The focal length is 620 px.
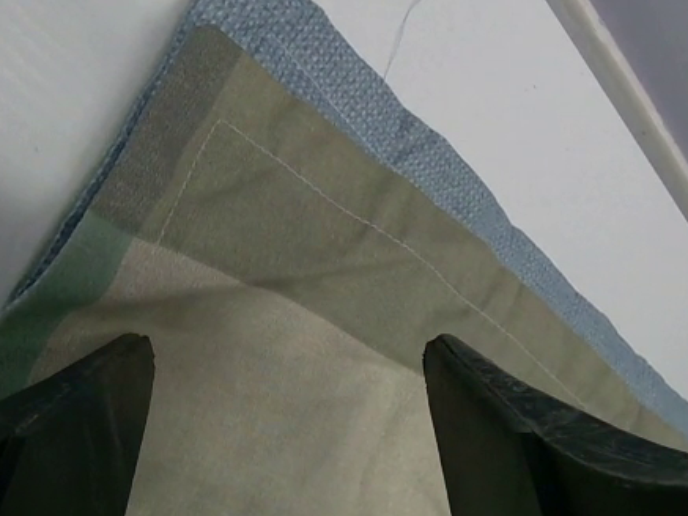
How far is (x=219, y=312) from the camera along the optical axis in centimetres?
15.9

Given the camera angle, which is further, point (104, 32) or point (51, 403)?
point (104, 32)

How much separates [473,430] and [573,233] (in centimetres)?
18.5

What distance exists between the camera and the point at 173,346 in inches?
5.97

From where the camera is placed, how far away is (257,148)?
6.50 inches

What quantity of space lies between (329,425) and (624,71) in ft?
0.794

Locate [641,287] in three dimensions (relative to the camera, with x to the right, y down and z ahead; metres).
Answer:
(0.149, 0.015, 0.315)

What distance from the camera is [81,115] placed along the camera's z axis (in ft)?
0.471

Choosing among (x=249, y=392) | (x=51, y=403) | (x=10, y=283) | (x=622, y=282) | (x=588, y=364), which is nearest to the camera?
(x=51, y=403)

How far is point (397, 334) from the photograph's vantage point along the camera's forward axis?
198 millimetres

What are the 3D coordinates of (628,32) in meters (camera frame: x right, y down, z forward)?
(0.138, -0.109, 0.307)

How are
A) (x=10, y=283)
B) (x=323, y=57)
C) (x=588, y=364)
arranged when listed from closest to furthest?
(x=10, y=283) < (x=323, y=57) < (x=588, y=364)

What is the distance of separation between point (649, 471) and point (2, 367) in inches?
4.81

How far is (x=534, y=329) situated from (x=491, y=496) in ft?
0.495

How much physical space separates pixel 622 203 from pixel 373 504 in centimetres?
19.6

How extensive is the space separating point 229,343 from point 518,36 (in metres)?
0.176

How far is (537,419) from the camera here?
92 millimetres

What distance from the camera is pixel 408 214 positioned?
197 millimetres

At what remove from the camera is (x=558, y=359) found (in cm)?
25.4

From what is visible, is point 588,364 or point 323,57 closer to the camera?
point 323,57

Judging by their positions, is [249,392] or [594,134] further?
[594,134]

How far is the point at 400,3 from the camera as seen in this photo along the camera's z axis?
212 mm

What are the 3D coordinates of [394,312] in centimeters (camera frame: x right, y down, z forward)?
(1.6, 1.7, 19.6)
